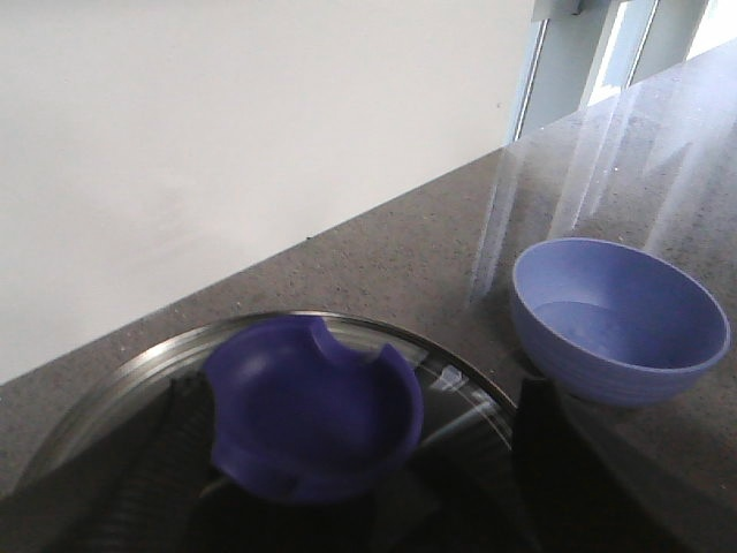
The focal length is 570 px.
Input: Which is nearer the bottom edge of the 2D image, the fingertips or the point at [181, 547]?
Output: the point at [181, 547]
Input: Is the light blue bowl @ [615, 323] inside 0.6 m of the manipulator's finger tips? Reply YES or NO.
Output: YES
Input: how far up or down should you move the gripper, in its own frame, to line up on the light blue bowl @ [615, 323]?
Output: down 0.144 m
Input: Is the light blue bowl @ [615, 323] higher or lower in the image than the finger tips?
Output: higher
